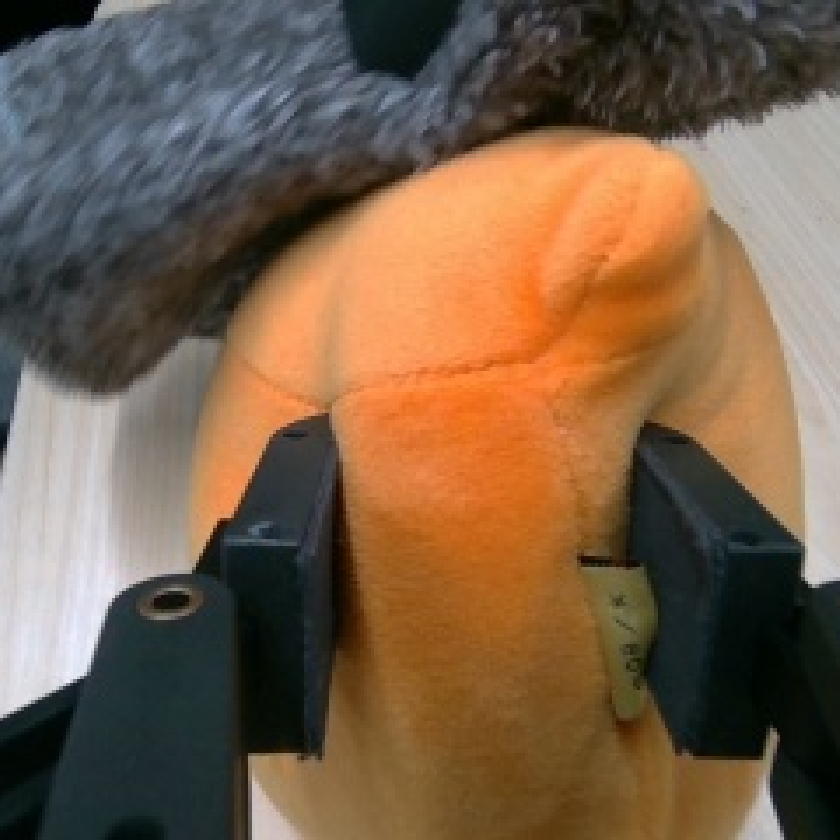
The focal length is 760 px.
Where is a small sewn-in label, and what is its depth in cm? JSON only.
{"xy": [621, 638], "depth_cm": 8.5}
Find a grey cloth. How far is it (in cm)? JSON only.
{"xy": [362, 120], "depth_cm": 10.9}
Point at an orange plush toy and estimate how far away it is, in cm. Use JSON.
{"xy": [502, 330], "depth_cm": 9.0}
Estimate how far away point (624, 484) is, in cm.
9.0
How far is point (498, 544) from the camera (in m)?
0.08
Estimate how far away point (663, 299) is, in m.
0.09
